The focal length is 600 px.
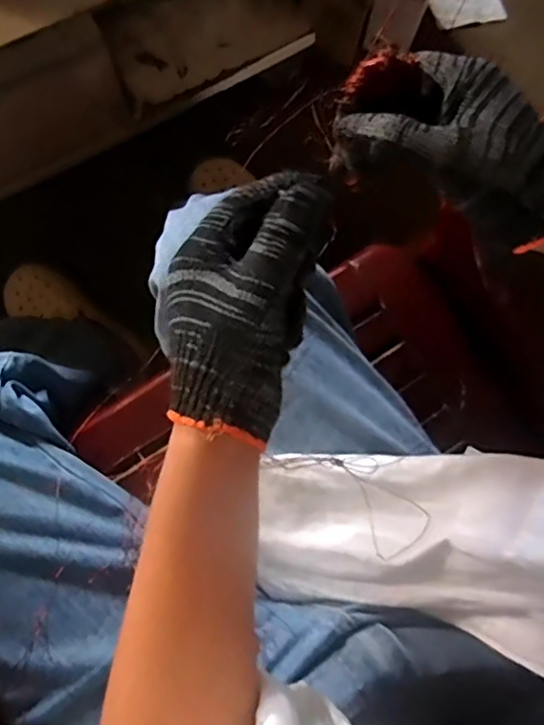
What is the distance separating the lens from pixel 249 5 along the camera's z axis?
881 mm

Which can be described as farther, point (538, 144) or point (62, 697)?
point (62, 697)

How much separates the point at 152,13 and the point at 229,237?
74.9 cm

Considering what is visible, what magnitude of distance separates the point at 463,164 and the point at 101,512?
375 millimetres

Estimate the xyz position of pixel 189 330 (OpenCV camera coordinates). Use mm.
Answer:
(-40, -16, 283)

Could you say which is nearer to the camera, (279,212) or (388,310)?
(279,212)

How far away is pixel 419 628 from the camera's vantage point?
44.8cm

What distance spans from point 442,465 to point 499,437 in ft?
0.828

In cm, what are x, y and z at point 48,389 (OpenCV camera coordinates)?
(-22.1, 2.5, 58.3)

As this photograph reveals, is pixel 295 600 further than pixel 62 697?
Yes

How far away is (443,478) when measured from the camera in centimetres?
40.3

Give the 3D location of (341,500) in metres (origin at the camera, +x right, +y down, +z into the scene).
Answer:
(0.048, 0.097, 0.462)

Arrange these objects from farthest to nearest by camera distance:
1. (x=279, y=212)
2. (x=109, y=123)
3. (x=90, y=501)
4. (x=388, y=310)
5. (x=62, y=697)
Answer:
(x=109, y=123)
(x=388, y=310)
(x=90, y=501)
(x=62, y=697)
(x=279, y=212)

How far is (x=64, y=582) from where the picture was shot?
1.478 feet

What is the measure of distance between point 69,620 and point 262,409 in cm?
26.3

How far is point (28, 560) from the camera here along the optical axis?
17.39 inches

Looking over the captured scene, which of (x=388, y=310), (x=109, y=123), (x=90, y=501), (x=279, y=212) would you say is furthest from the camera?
(x=109, y=123)

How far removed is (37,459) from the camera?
48.4 centimetres

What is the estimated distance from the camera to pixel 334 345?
483mm

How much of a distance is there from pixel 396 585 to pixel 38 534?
0.254m

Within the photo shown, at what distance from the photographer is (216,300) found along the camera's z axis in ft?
0.925

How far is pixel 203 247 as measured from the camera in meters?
0.299

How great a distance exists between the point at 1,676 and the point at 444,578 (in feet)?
1.001
